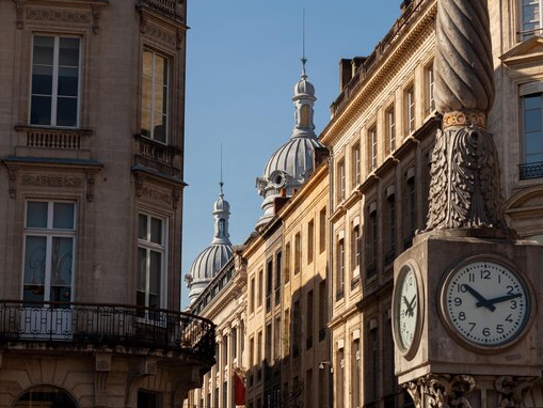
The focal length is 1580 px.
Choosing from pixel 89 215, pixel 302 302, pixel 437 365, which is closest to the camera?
pixel 437 365

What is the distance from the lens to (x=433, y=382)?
16.9 metres

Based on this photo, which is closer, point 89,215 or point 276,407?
point 89,215

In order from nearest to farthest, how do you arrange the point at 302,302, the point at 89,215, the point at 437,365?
the point at 437,365
the point at 89,215
the point at 302,302

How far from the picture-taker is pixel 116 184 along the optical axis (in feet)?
126

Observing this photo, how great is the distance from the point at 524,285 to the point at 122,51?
23244 millimetres

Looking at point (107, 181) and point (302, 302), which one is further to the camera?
point (302, 302)

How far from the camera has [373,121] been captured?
54.8 meters

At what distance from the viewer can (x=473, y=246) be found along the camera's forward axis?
1726cm

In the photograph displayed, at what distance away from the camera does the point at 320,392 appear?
6211 centimetres

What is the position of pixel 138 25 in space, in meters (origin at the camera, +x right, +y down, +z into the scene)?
(-3.34, -4.47, 39.60)

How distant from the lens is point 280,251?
73440 mm

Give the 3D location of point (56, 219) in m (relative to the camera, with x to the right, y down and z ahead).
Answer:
(-5.20, 0.37, 38.25)

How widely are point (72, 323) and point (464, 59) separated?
20.9m

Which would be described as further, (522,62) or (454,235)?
(522,62)

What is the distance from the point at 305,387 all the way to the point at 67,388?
2860 centimetres

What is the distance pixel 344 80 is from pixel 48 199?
2496cm

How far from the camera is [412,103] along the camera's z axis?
50.3 meters

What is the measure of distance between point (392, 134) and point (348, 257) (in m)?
6.10

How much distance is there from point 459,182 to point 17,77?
22.7 meters

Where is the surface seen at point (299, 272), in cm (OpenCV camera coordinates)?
(120, 297, 6831)

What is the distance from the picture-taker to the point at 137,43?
3950 cm

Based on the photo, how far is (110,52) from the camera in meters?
39.1
